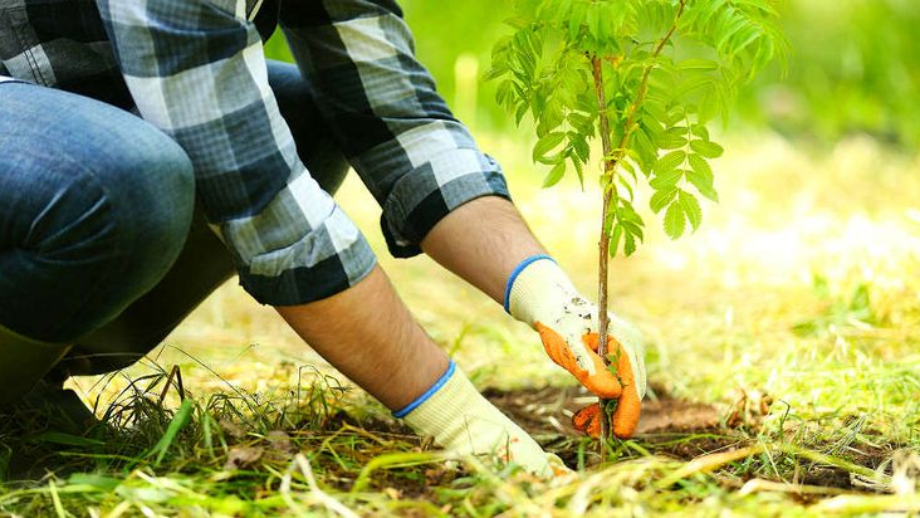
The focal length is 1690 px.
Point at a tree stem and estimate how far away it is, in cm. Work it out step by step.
Pixel: (606, 238)
Edges: (595, 57), (602, 457)
Size in pixels = sqrt((602 - 595)^2 + (457 - 57)^2) = 400 px
True size: about 35.6 cm
Distance from the camera = focal length * true size / size in pixels = 1690 * 35.6 / 400 = 150.4 cm
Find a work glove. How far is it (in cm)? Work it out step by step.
Pixel: (580, 337)
Edges: (518, 265), (640, 411)
Size in pixels = sqrt((640 - 518)^2 + (411 - 265)^2) = 190 px
True size: about 17.6 cm
Distance from the camera = focal length * true size / size in pixels = 1690 * 17.6 / 190 = 156.5 cm
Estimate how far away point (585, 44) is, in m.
1.44
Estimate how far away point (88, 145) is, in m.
1.40
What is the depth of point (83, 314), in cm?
145.2
